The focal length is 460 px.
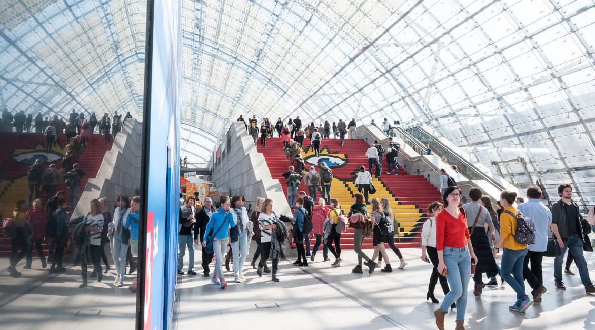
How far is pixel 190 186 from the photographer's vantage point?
72.2 ft

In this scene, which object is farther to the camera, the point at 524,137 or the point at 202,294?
the point at 524,137

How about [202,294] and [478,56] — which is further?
[478,56]

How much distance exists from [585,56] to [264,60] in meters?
28.5

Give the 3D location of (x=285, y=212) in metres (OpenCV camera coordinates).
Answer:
(-0.34, 1.31, 12.74)

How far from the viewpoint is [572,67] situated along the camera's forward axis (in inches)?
879

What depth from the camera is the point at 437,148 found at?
70.5 ft

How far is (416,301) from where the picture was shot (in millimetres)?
6723

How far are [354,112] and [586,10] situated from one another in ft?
73.3

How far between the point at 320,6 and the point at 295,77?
37.6 ft

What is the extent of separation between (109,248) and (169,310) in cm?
378

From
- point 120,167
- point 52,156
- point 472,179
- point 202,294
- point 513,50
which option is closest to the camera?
point 52,156

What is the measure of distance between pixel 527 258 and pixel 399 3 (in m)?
24.3

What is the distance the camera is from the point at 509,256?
6.09 meters

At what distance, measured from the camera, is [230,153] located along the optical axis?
1000 inches

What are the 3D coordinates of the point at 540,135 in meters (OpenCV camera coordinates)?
(13.97, -1.73, 26.41)

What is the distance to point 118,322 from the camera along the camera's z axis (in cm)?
106

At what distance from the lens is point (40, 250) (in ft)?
1.91

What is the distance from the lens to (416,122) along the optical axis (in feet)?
114

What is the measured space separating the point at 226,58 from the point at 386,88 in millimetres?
18275

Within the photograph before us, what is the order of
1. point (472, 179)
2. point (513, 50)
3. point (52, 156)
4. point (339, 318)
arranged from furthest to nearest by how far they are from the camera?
point (513, 50), point (472, 179), point (339, 318), point (52, 156)

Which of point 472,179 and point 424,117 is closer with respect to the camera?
point 472,179

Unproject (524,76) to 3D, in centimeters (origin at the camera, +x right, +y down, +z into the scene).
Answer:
(1237, -485, 2506)
